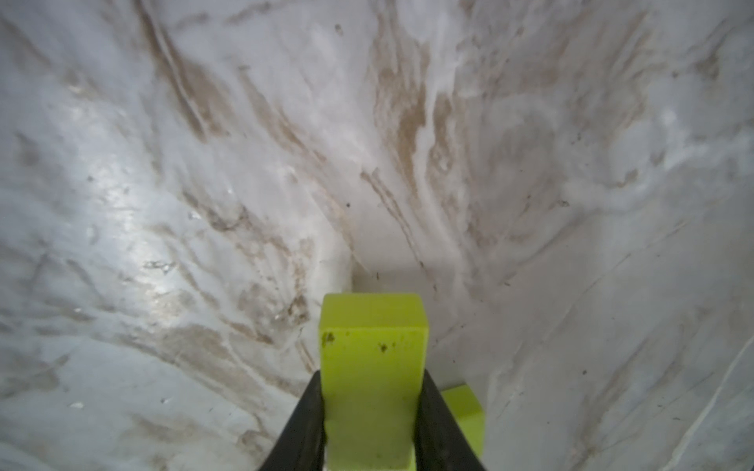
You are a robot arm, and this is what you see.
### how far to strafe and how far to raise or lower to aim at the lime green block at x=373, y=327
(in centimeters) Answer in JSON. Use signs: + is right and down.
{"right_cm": 0.0, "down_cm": -3.5}

